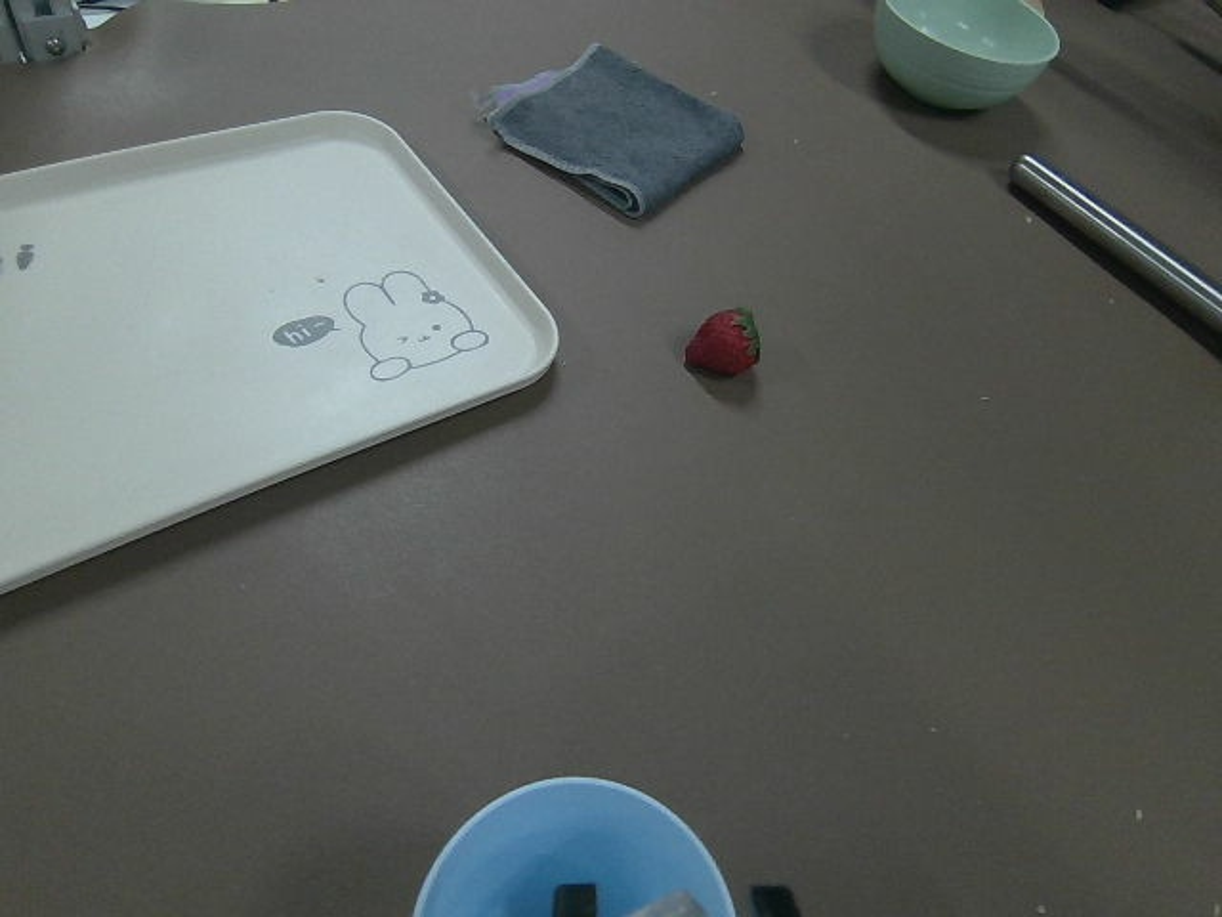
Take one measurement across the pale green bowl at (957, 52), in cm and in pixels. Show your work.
True size ≈ 12.2 cm
Opposite edges: (879, 54), (1056, 54)
Size in the image = 1056 - 879 = 177 px
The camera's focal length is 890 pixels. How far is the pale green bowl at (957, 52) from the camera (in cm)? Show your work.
Distance from the camera = focal length × true size / size in the image = 890 × 12.2 / 177 = 61.3 cm
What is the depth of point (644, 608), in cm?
35.4
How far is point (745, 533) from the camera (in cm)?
38.5
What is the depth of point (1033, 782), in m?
0.339
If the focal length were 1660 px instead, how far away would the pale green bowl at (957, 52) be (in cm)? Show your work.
Distance from the camera = focal length × true size / size in the image = 1660 × 12.2 / 177 = 114.4 cm
